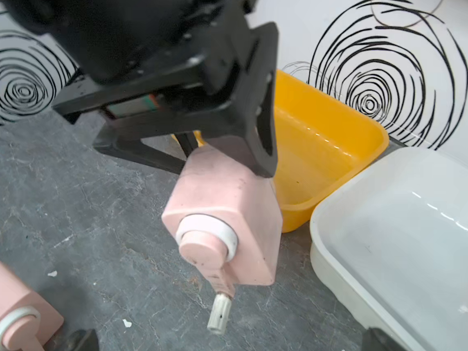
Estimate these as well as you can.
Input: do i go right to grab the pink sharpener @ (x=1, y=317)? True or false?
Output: false
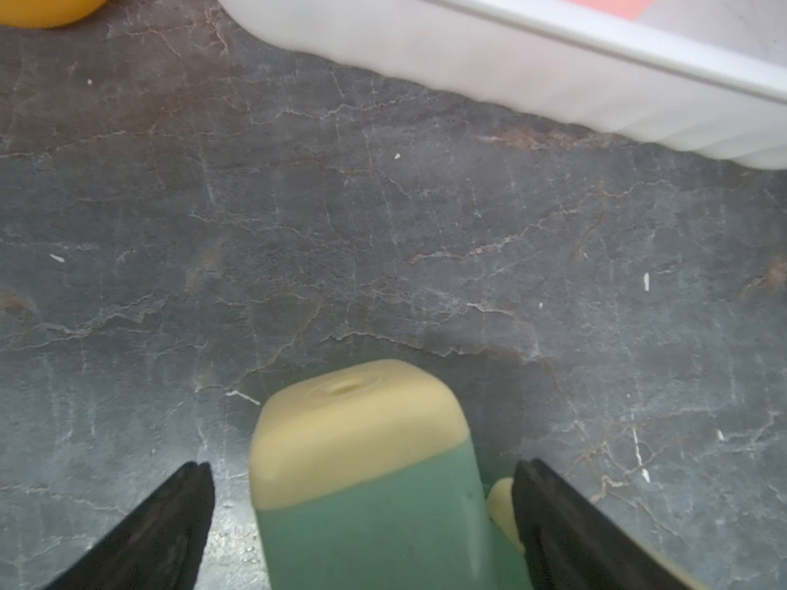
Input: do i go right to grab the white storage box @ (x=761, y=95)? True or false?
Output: true
